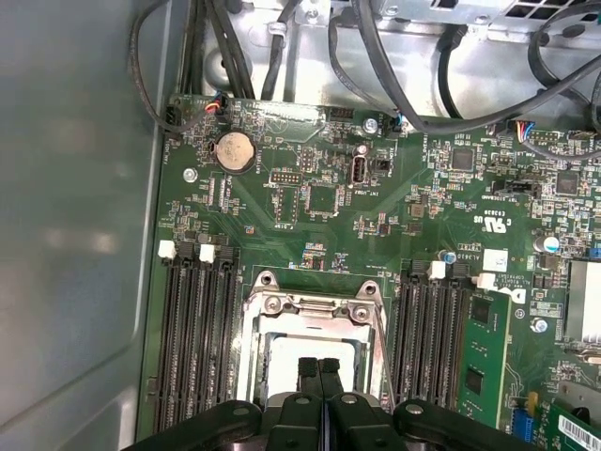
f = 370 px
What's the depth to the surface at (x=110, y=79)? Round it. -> 15 centimeters
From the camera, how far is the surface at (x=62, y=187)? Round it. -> 13 centimeters
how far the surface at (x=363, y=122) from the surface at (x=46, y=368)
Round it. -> 18 centimeters
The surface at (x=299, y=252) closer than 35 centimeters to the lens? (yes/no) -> yes
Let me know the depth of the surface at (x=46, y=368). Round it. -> 13 centimeters
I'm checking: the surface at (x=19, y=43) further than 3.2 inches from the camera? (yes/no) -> yes
